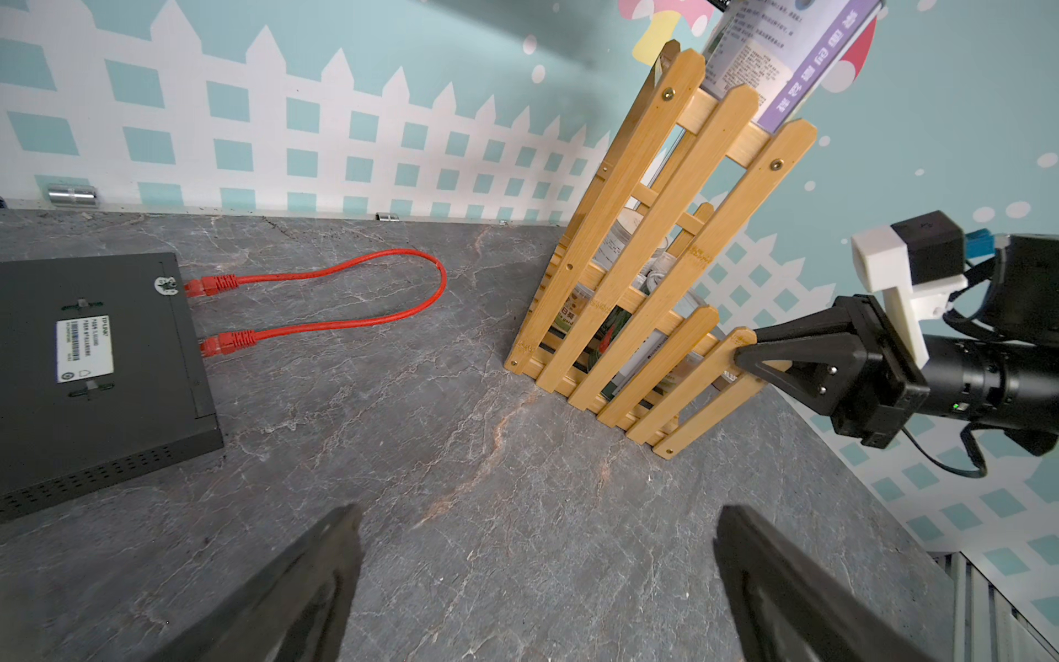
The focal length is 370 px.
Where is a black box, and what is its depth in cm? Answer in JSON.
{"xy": [935, 242], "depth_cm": 21.8}
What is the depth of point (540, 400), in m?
0.388
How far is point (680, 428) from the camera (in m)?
0.383
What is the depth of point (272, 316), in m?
0.319
